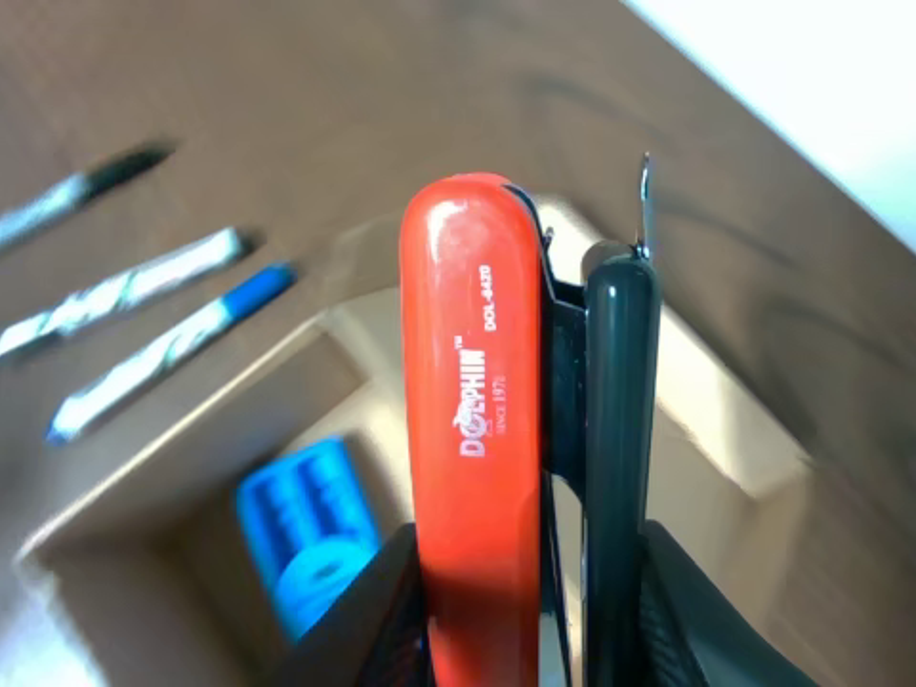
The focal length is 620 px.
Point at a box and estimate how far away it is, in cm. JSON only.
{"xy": [136, 563], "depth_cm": 27.5}
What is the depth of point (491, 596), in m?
0.080
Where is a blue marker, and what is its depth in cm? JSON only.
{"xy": [239, 304], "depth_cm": 33.8}
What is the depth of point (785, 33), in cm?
35.7
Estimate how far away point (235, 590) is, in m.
0.309
